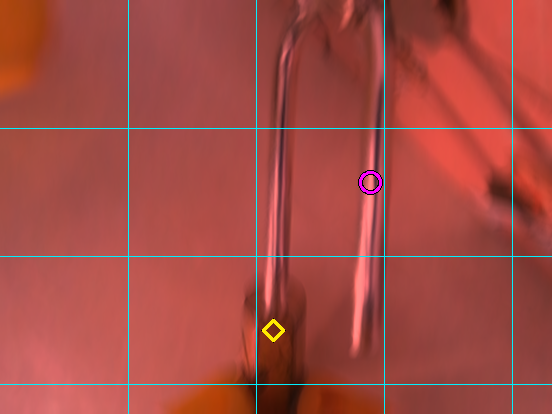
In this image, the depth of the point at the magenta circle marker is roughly 0.06 m.
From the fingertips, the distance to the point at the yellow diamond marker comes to 0.02 m.
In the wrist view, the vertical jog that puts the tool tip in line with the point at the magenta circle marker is 0.05 m up.
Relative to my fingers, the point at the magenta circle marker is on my right.
